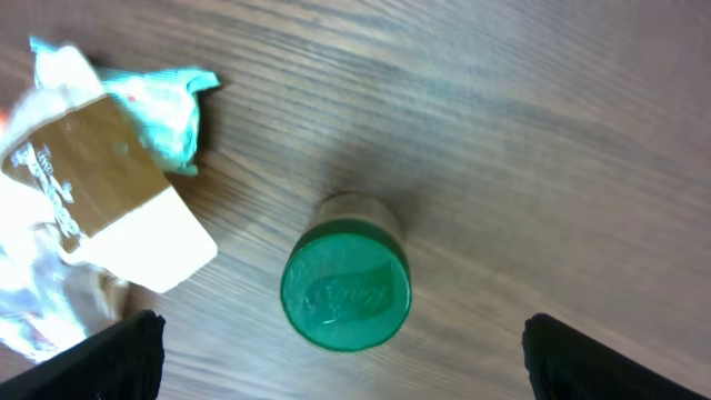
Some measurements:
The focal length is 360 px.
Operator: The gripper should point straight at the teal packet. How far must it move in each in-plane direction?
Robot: Left by 11.4 cm, up by 4.0 cm
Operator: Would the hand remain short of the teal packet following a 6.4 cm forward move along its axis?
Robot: Yes
